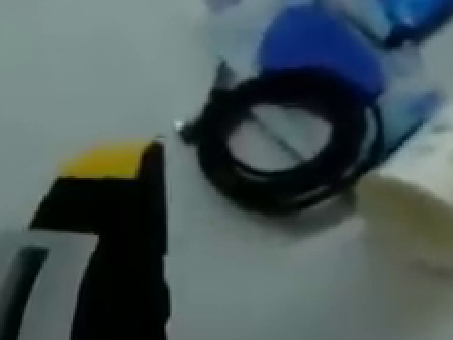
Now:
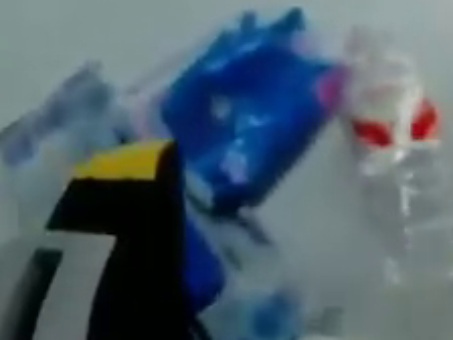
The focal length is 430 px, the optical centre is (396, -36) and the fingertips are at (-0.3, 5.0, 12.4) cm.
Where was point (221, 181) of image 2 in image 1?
[396, 20]
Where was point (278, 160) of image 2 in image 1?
[434, 20]
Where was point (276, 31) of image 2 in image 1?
out of view
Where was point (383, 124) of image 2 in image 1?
out of view
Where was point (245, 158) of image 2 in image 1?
[413, 12]
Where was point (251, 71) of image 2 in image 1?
out of view
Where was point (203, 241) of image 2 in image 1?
[377, 62]
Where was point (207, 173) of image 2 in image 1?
[387, 13]
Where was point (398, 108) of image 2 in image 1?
out of view
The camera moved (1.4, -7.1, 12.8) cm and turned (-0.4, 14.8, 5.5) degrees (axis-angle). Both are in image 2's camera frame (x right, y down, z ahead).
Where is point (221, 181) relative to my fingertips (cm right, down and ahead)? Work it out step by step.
Same point in image 1: (396, 20)
Lens distortion: too large to triangulate
Depth ~ 19.4 cm
Right of the camera ~ -9.3 cm
Down from the camera ~ 11.5 cm
Offset = (right, down, depth) - fingertips = (-9.3, 11.5, 19.4) - (-0.3, 5.0, 12.4) = (-9.0, 6.5, 7.0) cm
Between the fingers? no
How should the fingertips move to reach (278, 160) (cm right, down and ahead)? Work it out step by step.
Same point in image 1: (434, 20)
Lens distortion: too large to triangulate
Depth ~ 22.7 cm
Right of the camera ~ -7.0 cm
Down from the camera ~ 11.5 cm
Offset = (right, down, depth) - fingertips = (-7.0, 11.5, 22.7) - (-0.3, 5.0, 12.4) = (-6.7, 6.5, 10.3) cm
Between the fingers? no
